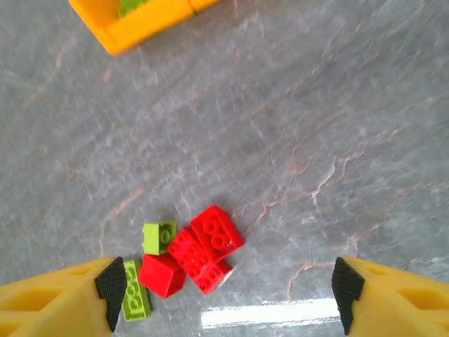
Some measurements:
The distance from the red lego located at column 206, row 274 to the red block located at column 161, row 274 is 1.8 inches.
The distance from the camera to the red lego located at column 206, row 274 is 10.6 inches.
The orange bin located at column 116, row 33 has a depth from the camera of 12.3 inches.
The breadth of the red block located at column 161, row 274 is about 2.0 inches.
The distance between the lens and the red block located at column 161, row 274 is 10.8 inches.
